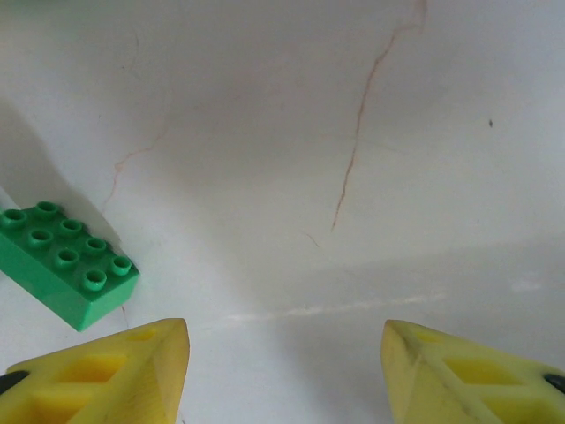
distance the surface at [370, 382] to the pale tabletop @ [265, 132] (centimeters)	11.5
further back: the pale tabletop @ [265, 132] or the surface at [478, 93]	pale tabletop @ [265, 132]
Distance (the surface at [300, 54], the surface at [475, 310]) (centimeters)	11.5
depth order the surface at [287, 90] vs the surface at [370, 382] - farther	surface at [370, 382]
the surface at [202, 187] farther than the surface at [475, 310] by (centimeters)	2.2
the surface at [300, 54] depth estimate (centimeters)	12.5
